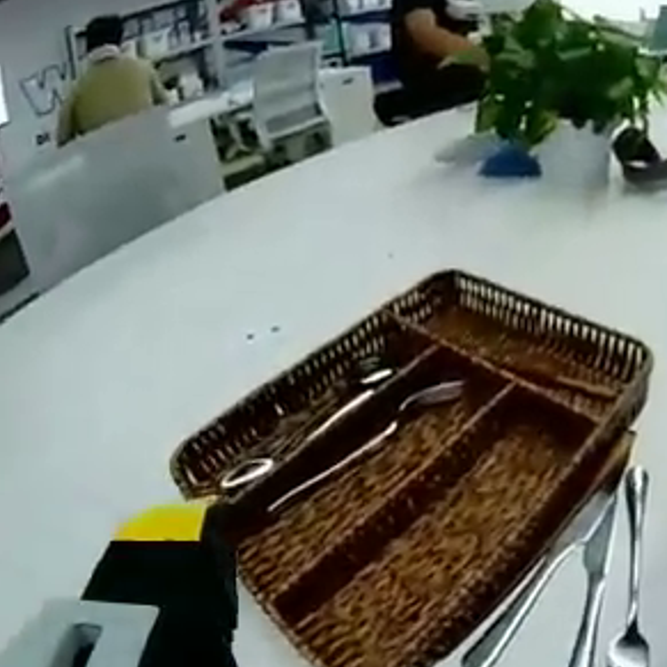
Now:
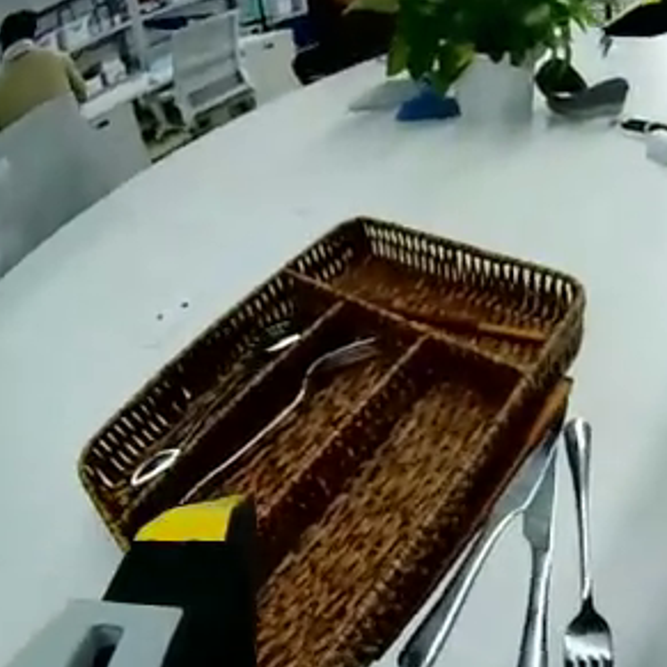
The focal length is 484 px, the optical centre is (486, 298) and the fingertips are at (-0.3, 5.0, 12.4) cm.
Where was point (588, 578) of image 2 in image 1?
[635, 603]
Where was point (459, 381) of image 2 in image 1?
[536, 426]
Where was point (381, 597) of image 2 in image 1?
[459, 604]
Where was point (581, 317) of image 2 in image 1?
[647, 379]
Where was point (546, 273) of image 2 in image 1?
[620, 337]
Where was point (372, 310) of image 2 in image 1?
[464, 356]
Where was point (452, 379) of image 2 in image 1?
[530, 423]
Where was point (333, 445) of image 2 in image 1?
[426, 472]
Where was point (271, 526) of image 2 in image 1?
[364, 535]
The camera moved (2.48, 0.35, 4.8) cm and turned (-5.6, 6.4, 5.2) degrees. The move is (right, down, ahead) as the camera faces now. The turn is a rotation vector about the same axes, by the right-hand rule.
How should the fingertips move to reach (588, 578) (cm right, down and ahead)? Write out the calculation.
Match in image 1: (635, 603)
Lens distortion: too large to triangulate
Estimated depth: about 23.7 cm
Right of the camera: about 5.8 cm
Down from the camera: about 15.9 cm
Offset = (right, down, depth) - fingertips = (5.8, 15.9, 23.7) - (-0.3, 5.0, 12.4) = (6.1, 10.9, 11.3) cm
If I closed now, would that point be between the fingertips? no
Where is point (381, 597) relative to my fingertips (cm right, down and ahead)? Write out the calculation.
Match in image 1: (459, 604)
Lens distortion: too large to triangulate
Estimated depth: about 19.8 cm
Right of the camera: about -5.1 cm
Down from the camera: about 14.5 cm
Offset = (right, down, depth) - fingertips = (-5.1, 14.5, 19.8) - (-0.3, 5.0, 12.4) = (-4.8, 9.5, 7.4) cm
If I closed now, would that point be between the fingertips? no
